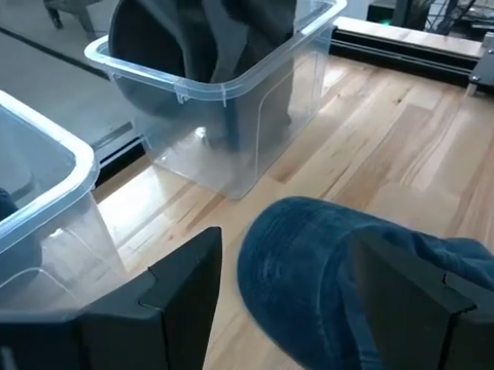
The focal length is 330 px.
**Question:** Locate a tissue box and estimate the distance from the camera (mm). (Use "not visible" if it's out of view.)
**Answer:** not visible

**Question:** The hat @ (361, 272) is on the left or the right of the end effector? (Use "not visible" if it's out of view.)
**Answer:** right

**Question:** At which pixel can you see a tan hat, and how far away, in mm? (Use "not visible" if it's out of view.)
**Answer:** not visible

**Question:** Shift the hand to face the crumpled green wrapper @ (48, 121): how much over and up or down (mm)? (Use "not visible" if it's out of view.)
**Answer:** not visible

